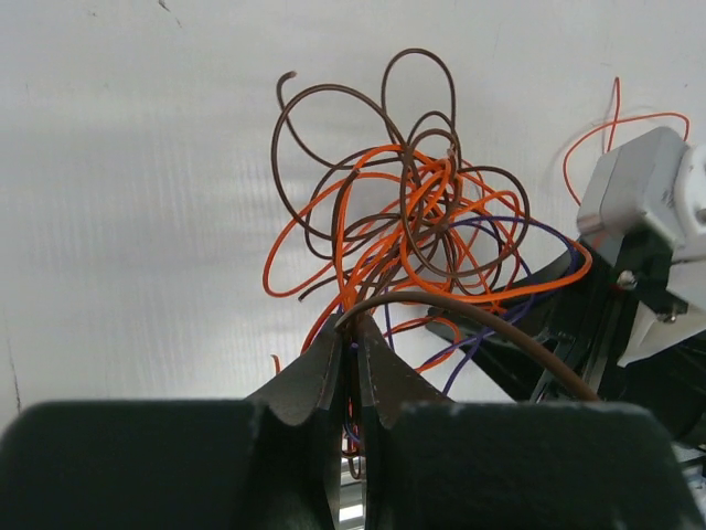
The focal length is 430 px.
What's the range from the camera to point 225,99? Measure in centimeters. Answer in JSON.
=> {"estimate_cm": 23.8}
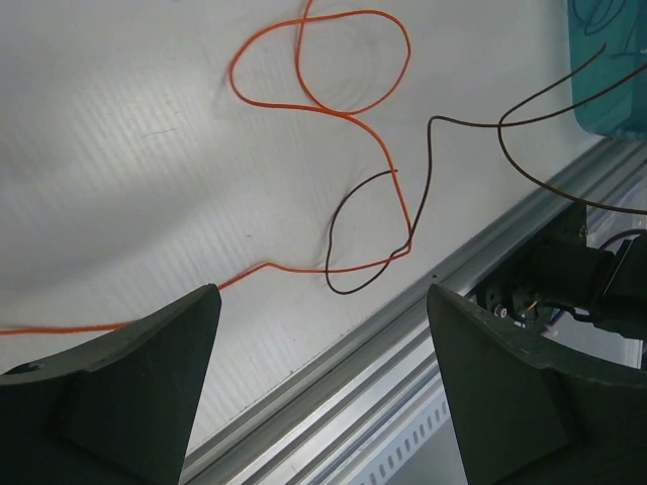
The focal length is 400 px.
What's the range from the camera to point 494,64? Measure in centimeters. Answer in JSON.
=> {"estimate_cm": 31.8}
